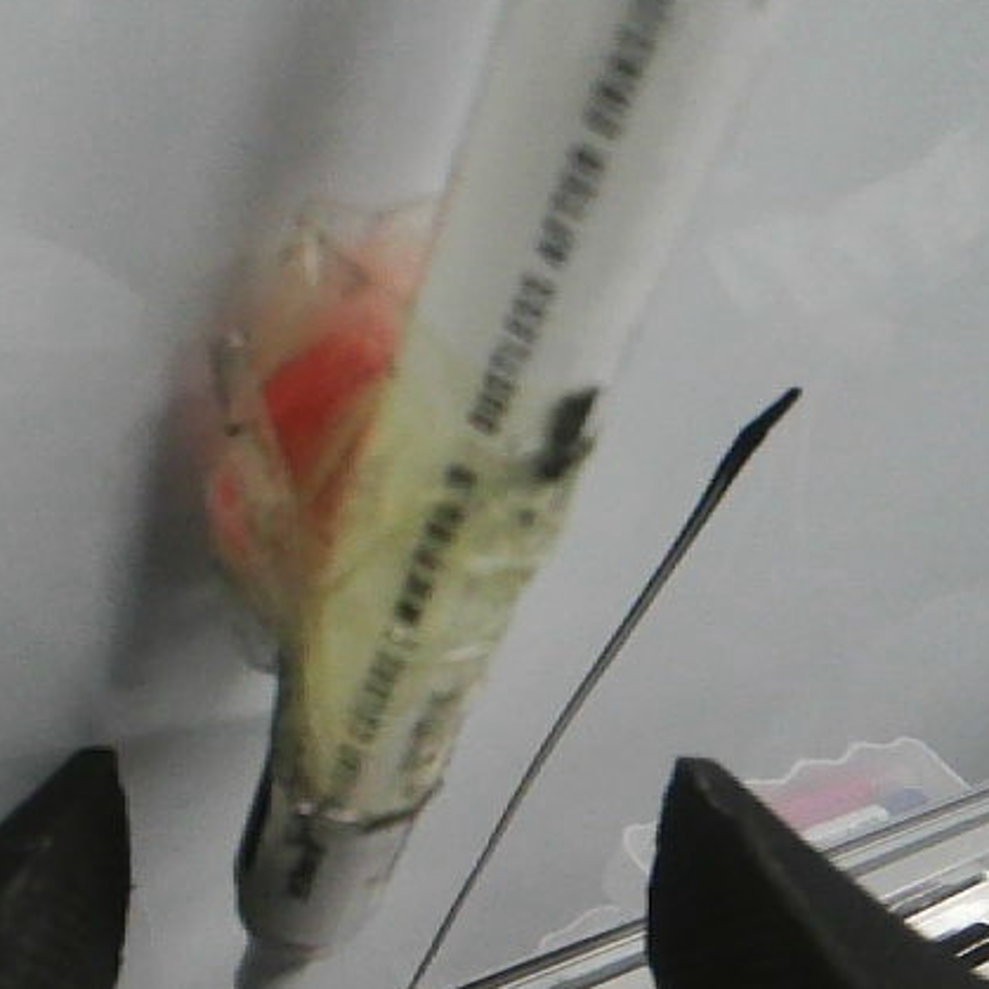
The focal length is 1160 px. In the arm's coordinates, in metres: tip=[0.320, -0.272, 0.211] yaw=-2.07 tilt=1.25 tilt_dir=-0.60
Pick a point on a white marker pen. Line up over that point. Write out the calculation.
White marker pen: at (452, 527)
Spot straight below the gripper: (391, 834)
Error right in the picture ≈ -0.010 m (as if seen from straight overhead; perspective puts the point's pixel right of the landing spot)
Error up in the picture ≈ -0.002 m
Picture right, in the arm's axes = (cos(yaw), sin(yaw)) = (cos(-2.07), sin(-2.07)) = (-0.479, -0.878)
Picture up, in the arm's axes = (-sin(yaw), cos(yaw)) = (0.878, -0.479)
Move = error right × picture right + error up × picture up = -0.010 × (-0.479, -0.878) + (-0.002) × (0.878, -0.479) = (0.003, 0.010) m
Goal = tip + move = (0.320, -0.272) + (0.003, 0.010) = (0.323, -0.262) m
Length of the move = √(0.003² + 0.010²) = 0.010 m
Lined up already (within 0.02 m)? 0.010 < 0.02, so yes
